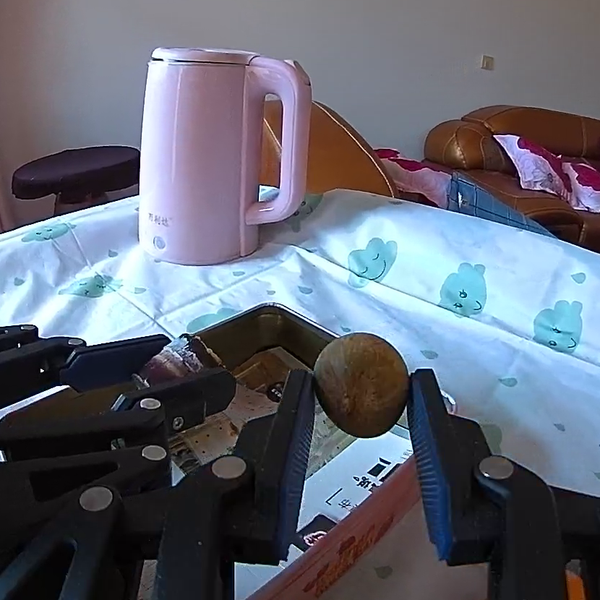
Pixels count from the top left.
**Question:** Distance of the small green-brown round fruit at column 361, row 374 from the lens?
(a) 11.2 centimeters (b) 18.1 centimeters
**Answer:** (a)

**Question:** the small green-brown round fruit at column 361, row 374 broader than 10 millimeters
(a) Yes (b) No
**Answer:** (a)

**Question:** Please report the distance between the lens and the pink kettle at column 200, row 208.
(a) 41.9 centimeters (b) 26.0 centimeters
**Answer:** (a)

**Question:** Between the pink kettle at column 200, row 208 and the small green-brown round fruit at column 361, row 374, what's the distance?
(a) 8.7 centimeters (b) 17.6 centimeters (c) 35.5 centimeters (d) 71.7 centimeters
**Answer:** (c)

